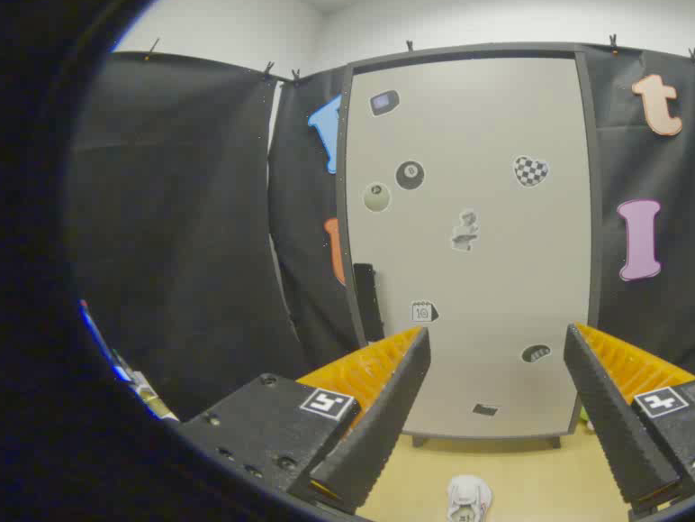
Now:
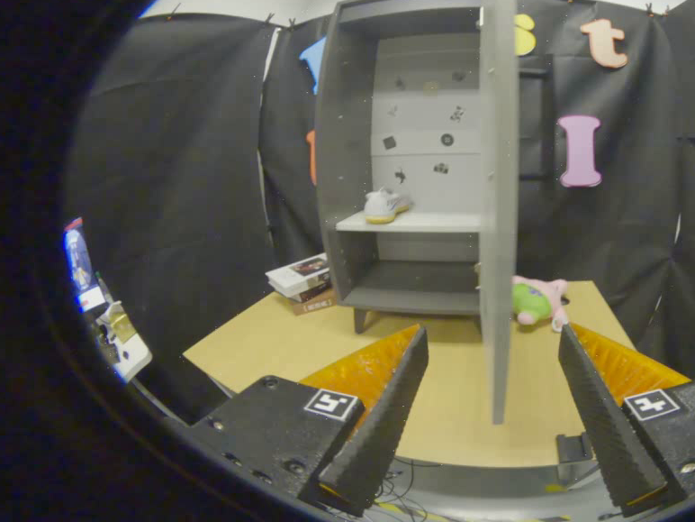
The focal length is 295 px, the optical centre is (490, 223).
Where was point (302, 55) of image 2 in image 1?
[311, 120]
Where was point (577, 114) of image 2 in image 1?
[637, 198]
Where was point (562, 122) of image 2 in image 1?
[621, 209]
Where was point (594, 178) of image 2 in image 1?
[654, 268]
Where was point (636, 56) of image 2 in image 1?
[690, 118]
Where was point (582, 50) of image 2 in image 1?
[637, 117]
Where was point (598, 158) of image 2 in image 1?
[658, 246]
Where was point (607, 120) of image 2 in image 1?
[666, 202]
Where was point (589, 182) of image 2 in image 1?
[648, 273]
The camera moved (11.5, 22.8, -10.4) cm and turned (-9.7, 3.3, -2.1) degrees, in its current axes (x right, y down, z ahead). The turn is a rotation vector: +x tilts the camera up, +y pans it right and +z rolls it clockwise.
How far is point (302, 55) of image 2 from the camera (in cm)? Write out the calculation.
Match in image 1: (311, 120)
Lens distortion: too large to triangulate
Depth by eye ≈ 92.0 cm
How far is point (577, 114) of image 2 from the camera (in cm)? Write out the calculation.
Match in image 1: (637, 198)
Lens distortion: too large to triangulate
Depth by eye ≈ 101.3 cm
